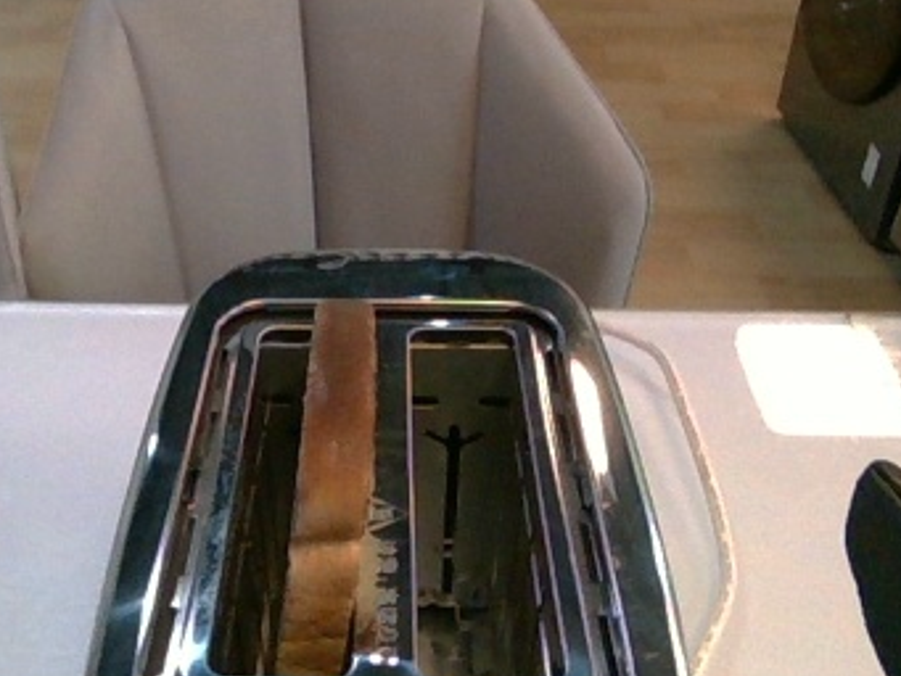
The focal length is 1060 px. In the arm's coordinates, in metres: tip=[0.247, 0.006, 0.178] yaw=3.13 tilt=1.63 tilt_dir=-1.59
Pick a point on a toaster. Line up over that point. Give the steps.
Toaster: at (395, 537)
Spot straight below the gripper: below the image
Gap right in the image ~ 0.007 m
Gap up in the image ~ 0.153 m
Image right, in the arm's axes = (cos(yaw), sin(yaw)) = (cos(3.13), sin(3.13)) = (-1.000, 0.012)
Image up, in the arm's axes = (-sin(yaw), cos(yaw)) = (-0.012, -1.000)
Move = gap right * image right + gap up * image up = 0.007 * (-1.000, 0.012) + 0.153 * (-0.012, -1.000) = (-0.009, -0.153) m
New position = tip + move = (0.247, 0.006) + (-0.009, -0.153) = (0.238, -0.147) m
Length of the move = sqrt((-0.009)**2 + (-0.153)**2) = 0.153 m
Lined up before the move (within 0.02 m)? 0.153 >= 0.02, so no
